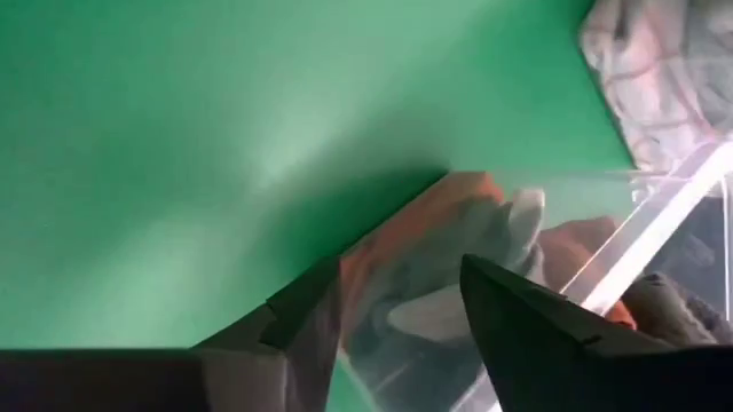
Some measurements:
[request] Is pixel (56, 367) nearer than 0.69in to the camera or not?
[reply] No.
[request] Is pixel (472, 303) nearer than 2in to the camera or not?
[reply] No.
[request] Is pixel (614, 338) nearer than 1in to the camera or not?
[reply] No.
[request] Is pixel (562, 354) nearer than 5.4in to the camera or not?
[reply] Yes.
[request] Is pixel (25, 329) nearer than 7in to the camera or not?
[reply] Yes.
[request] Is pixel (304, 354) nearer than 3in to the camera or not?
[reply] Yes.
